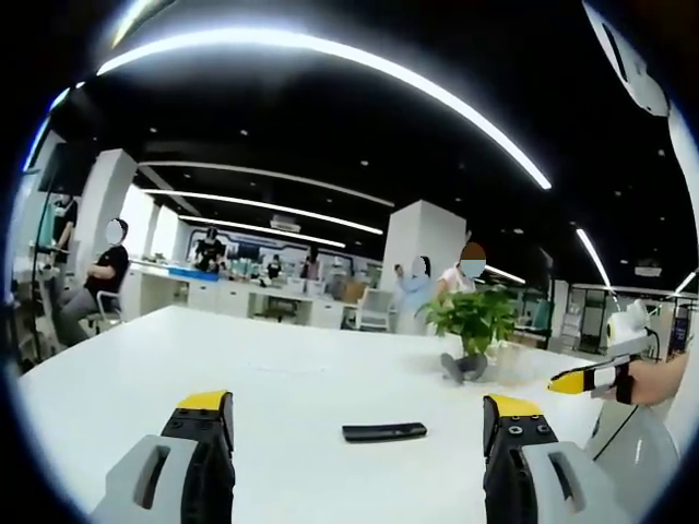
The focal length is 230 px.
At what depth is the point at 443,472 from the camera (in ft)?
0.764

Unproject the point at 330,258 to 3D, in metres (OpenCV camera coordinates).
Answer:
(-0.624, -0.524, 4.728)

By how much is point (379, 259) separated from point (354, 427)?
471.7 cm

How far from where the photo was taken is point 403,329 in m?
2.913

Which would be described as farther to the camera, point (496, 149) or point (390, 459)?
point (496, 149)

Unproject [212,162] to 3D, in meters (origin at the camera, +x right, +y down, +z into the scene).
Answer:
(-2.158, -1.770, 2.502)

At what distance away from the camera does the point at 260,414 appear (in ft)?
1.061

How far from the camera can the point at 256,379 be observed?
0.448 m

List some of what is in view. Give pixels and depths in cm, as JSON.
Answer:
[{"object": "potted plant", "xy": [476, 320], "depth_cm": 69.0}, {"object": "white table", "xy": [273, 382], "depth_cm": 45.8}]

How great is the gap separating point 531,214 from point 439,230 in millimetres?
1505

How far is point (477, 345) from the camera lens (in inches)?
27.15

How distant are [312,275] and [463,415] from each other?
3586 mm

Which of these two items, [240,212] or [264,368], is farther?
[240,212]

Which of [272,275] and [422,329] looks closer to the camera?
[422,329]

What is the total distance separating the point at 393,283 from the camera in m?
3.497

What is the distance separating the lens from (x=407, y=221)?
3.484 metres

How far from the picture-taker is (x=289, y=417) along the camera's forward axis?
338 mm

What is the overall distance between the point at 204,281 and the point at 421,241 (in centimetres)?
292.2
